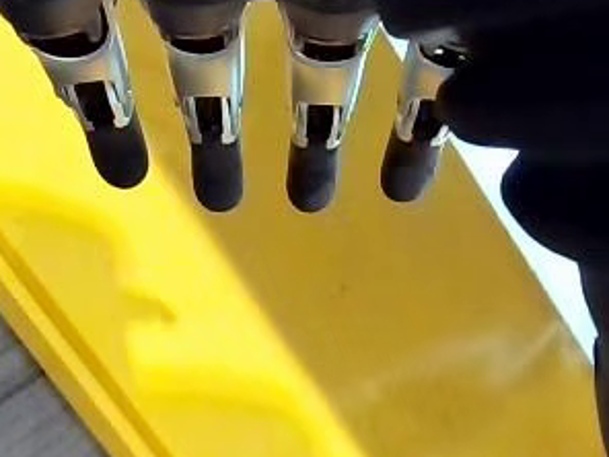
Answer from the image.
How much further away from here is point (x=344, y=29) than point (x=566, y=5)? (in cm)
6.3
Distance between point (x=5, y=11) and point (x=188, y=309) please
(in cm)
33.8
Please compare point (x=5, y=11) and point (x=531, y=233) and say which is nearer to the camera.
point (x=531, y=233)
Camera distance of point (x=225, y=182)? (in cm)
19.0
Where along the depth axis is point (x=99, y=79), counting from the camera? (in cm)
14.2
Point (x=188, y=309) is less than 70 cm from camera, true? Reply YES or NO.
YES
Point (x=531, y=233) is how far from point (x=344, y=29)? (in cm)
6.0
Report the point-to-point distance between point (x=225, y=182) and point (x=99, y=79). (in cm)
5.5
